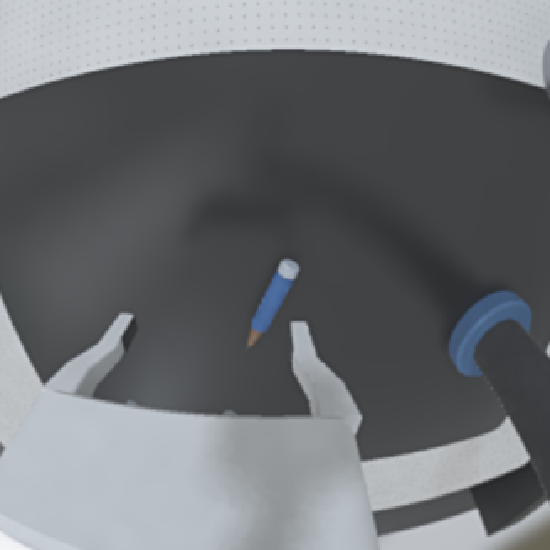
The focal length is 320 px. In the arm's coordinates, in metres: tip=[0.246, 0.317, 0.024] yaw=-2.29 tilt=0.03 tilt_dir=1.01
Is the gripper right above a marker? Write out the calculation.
Marker: pixel (273, 300)
Where the gripper would land: (225, 270)
Offset right in the image ≈ 0.035 m
Offset up in the image ≈ -0.016 m
Image right, in the arm's axes = (cos(yaw), sin(yaw)) = (cos(-2.29), sin(-2.29)) = (-0.659, -0.752)
Image up, in the arm's axes = (-sin(yaw), cos(yaw)) = (0.752, -0.659)
Move = offset right · image right + offset up · image up = 0.035 · (-0.659, -0.752) + (-0.016) · (0.752, -0.659) = (-0.035, -0.016) m
Goal = tip + move = (0.246, 0.317) + (-0.035, -0.016) = (0.211, 0.301) m
Distance to move = √((-0.035)² + (-0.016)²) = 0.038 m
Lined up (within 0.02 m)? 0.038 ≥ 0.02, so no
